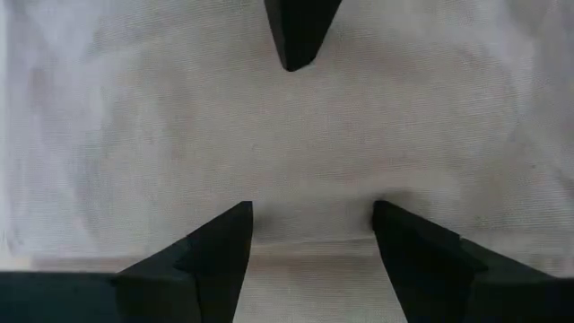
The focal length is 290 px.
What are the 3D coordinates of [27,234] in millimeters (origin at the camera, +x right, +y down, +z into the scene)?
(-118, 32, 130)

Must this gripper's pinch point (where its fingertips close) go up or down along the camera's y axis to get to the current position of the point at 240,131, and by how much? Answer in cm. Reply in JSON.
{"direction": "up", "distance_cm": 3.3}

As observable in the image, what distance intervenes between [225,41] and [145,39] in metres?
0.038

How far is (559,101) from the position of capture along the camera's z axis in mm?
110

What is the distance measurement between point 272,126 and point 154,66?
0.061 metres

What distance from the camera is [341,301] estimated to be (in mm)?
115

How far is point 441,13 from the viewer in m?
0.116

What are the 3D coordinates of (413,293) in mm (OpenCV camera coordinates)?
(35, 36, 80)

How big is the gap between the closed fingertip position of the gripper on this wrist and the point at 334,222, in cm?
1.3

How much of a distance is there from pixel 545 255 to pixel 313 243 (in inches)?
3.40

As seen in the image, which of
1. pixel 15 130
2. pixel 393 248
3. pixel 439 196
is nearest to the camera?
pixel 393 248

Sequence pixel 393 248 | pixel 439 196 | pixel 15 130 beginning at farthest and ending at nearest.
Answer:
pixel 15 130, pixel 439 196, pixel 393 248

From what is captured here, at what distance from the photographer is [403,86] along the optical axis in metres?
0.116

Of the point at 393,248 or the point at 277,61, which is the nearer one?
the point at 393,248

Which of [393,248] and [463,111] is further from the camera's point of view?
[463,111]

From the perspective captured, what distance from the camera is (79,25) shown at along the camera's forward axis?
0.448 ft

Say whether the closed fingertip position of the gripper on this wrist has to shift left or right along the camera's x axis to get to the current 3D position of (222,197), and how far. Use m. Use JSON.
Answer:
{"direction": "left", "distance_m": 0.038}

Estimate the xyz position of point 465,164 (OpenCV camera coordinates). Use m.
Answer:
(0.068, 0.000, 0.112)

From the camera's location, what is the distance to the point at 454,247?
68mm

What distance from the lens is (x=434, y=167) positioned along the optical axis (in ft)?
0.371

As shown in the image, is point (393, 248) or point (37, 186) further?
point (37, 186)

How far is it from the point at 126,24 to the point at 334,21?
97 millimetres

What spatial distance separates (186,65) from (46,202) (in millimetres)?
89

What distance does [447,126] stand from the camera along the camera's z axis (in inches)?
4.47

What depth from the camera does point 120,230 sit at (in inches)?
4.96

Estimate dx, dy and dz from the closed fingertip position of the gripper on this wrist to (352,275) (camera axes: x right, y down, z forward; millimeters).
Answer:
(15, 25, 6)

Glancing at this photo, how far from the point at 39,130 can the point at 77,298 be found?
5.42 inches
